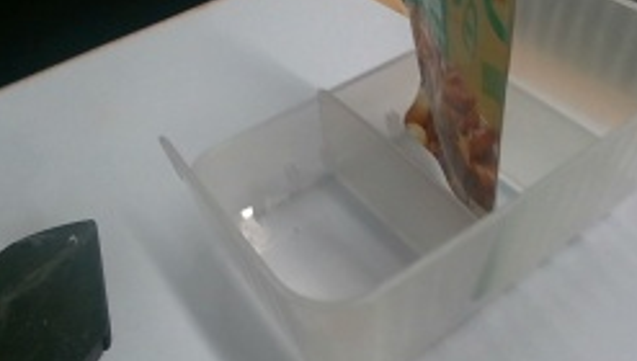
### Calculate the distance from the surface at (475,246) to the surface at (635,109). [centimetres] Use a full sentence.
The surface at (635,109) lies at a distance from the surface at (475,246) of about 16.7cm.

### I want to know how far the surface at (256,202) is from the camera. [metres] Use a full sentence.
From where the picture was taken, the surface at (256,202) is about 0.326m away.

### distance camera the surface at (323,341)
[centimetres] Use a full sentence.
The distance between the lens and the surface at (323,341) is 20.7cm.

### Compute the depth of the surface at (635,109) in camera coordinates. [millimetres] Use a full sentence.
Relative to the camera, the surface at (635,109) sits at a depth of 303mm.

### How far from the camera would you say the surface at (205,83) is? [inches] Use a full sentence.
The surface at (205,83) sits 16.9in from the camera.

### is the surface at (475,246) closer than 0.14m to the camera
Nope

